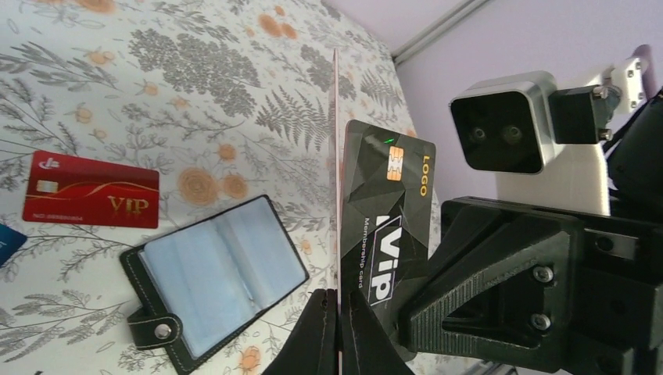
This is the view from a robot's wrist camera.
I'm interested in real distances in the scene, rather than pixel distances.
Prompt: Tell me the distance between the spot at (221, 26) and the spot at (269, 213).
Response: 25.5 cm.

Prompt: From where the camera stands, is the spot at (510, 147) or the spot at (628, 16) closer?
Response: The spot at (510, 147).

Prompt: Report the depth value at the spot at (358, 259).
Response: 10.8 cm.

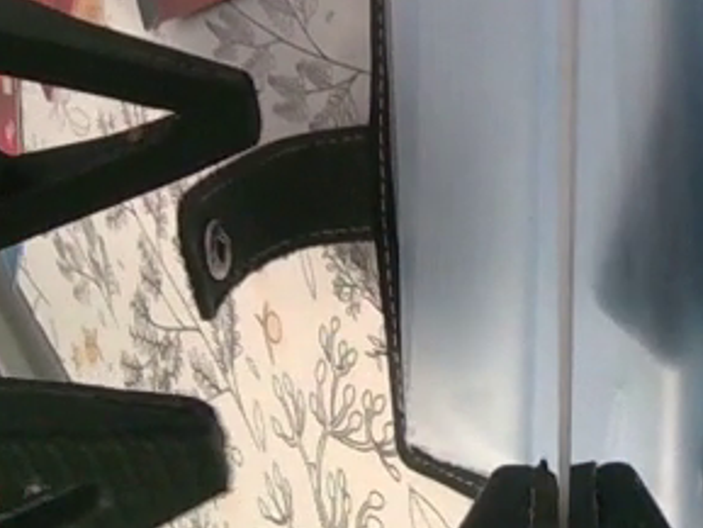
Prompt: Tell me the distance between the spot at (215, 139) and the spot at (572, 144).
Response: 9.2 cm.

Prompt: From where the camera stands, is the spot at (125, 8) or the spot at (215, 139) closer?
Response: The spot at (215, 139).

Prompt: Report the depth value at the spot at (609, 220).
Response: 13.1 cm.

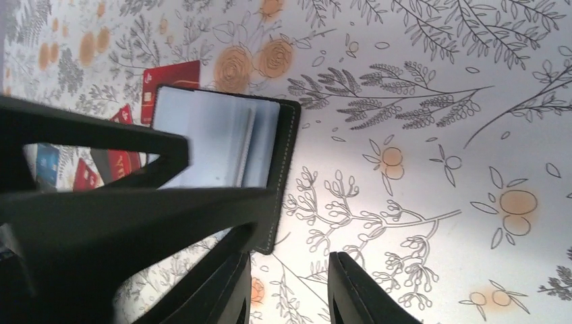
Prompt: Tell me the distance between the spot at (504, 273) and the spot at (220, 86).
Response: 21.1 cm.

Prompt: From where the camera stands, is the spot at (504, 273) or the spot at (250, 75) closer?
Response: The spot at (504, 273).

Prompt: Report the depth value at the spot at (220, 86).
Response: 22.7 cm.

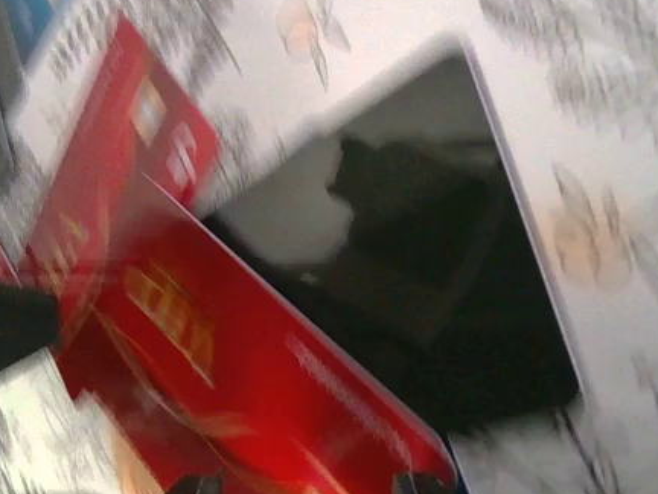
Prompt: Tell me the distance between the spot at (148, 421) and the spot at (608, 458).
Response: 9.9 cm.

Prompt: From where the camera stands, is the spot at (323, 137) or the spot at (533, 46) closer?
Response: The spot at (533, 46).

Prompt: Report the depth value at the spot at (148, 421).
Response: 14.4 cm.

